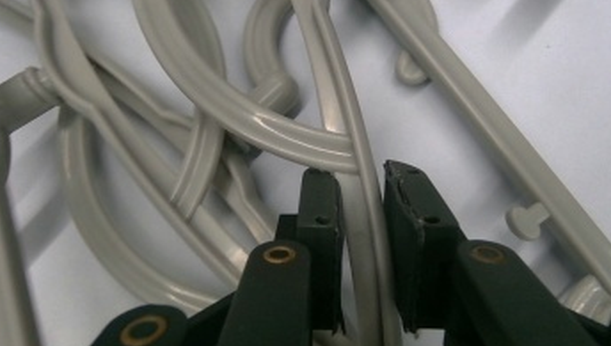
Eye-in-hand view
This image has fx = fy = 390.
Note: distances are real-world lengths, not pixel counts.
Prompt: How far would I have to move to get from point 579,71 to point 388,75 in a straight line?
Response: 2.4 inches

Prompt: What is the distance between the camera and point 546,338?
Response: 2.0 inches

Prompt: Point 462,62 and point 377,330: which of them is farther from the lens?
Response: Point 462,62

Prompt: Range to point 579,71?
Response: 4.6 inches

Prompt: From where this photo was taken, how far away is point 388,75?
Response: 5.0 inches

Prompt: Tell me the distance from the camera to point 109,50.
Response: 5.6 inches

